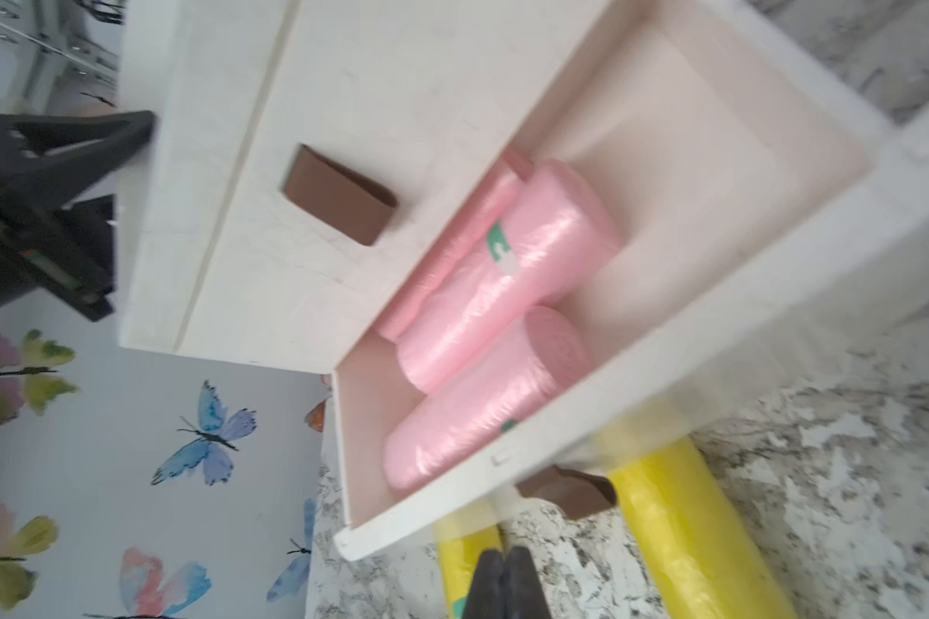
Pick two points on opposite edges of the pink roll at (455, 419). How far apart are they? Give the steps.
True size ≈ 13.0 cm
Opposite edges: (385, 473), (575, 328)
Apparent size = √((575 − 385)² + (473 − 328)²) = 239 px
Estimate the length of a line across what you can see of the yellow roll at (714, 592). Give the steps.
True size ≈ 4.8 cm
Opposite edges: (673, 618), (764, 563)
Apparent size = √((764 − 673)² + (618 − 563)²) = 106 px
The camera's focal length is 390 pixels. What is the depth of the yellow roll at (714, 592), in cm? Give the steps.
Depth = focal length × true size ÷ apparent size = 390 × 4.8 ÷ 106 = 17.7 cm
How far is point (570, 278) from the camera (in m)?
0.18
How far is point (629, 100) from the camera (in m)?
0.19
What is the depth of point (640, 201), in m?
0.18
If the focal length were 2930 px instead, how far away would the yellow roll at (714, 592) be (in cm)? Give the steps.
Depth = focal length × true size ÷ apparent size = 2930 × 4.8 ÷ 106 = 132.7 cm
